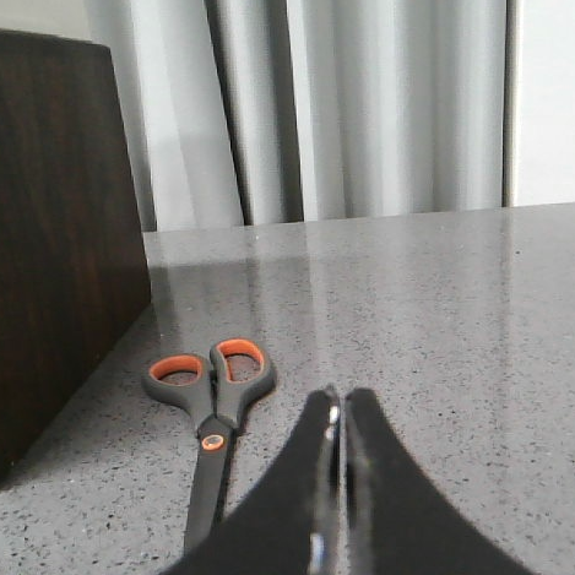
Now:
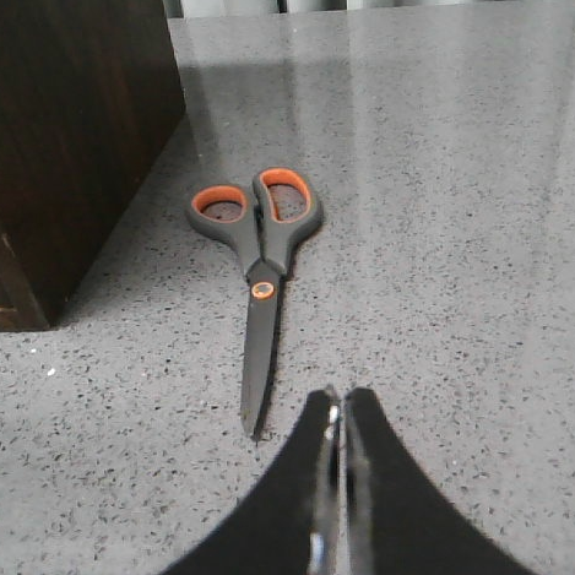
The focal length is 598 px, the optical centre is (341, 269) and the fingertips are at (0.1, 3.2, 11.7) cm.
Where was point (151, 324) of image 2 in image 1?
[97, 482]
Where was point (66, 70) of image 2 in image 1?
[44, 250]
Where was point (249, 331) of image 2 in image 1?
[196, 481]
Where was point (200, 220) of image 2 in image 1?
[156, 385]
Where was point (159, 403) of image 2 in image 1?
[97, 557]
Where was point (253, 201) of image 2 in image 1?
[209, 367]
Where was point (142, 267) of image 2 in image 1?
[94, 432]
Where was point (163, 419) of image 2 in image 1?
[100, 572]
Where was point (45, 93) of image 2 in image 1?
[22, 266]
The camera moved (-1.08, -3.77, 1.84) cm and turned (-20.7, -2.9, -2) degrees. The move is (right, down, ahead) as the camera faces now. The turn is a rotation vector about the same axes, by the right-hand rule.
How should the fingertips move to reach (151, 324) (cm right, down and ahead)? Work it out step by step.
In image 1: (97, 482)
Lens distortion: small
With the camera's turn undone = (97, 482) rotated by (20.7, 2.9, 2) degrees = (141, 248)
Parallax in y = 248 - 324 = -76 px
Pixels from centre = 248 - 269 = -21 px
Depth = (focal length * move down - pixels from centre * move ahead) / parallax = (598 * (-3.77) - (-21) * 1.84) / (-76) = (-2254.46 - (-38.64)) / (-76) = -2215.82 / (-76) = 29.2 cm
Right of the camera = (x - centre x) * depth / focal length = (151 - 341) * 29.2 / 598 = -9.3 cm
Down from the camera = (y - centre y) * depth / focal length = (324 - 269) * 29.2 / 598 = 2.7 cm
From the fingertips = (right, down, depth) - fingertips = (-9.3, 2.7, 29.2) - (0.1, 3.2, 11.7) = (-9.4, -0.5, 17.5) cm
If I closed now, would that point be between the fingertips? no
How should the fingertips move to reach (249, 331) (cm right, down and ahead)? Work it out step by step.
In image 1: (196, 481)
Lens distortion: small
With the camera's turn undone = (196, 481) rotated by (20.7, 2.9, 2) degrees = (232, 251)
Parallax in y = 251 - 331 = -80 px
Pixels from centre = 251 - 269 = -18 px
Depth = (focal length * move down - pixels from centre * move ahead) / parallax = (598 * (-3.77) - (-18) * 1.84) / (-80) = (-2254.46 - (-33.12)) / (-80) = -2221.34 / (-80) = 27.8 cm
Right of the camera = (x - centre x) * depth / focal length = (249 - 341) * 27.8 / 598 = -4.3 cm
Down from the camera = (y - centre y) * depth / focal length = (331 - 269) * 27.8 / 598 = 2.9 cm
From the fingertips = (right, down, depth) - fingertips = (-4.3, 2.9, 27.8) - (0.1, 3.2, 11.7) = (-4.4, -0.3, 16.1) cm
If I closed now, would that point be between the fingertips? no
